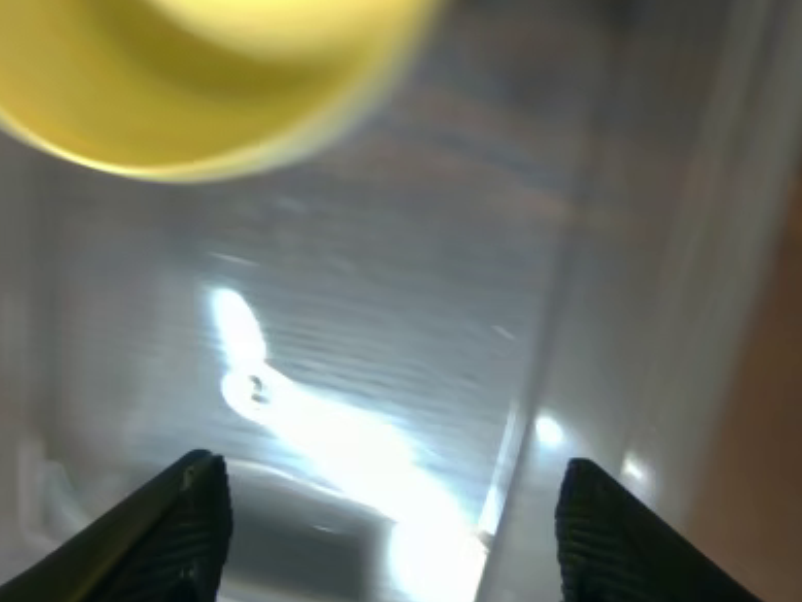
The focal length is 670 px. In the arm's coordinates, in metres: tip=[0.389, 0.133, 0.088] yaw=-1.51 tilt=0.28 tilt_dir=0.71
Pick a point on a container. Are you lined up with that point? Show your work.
Container: at (407, 318)
Spot straight below the gripper: (446, 322)
Error right in the picture ≈ -0.011 m
Error up in the picture ≈ 0.001 m
Picture right, in the arm's axes = (cos(yaw), sin(yaw)) = (cos(-1.51), sin(-1.51)) = (0.061, -0.998)
Picture up, in the arm's axes = (-sin(yaw), cos(yaw)) = (0.998, 0.061)
Move = error right × picture right + error up × picture up = -0.011 × (0.061, -0.998) + 0.001 × (0.998, 0.061) = (0.000, 0.011) m
Target = tip + move = (0.389, 0.133) + (0.000, 0.011) = (0.389, 0.144) m
Length of the move = √(0.000² + 0.011²) = 0.011 m
Lined up (within 0.02 m)? 0.011 < 0.02, so yes
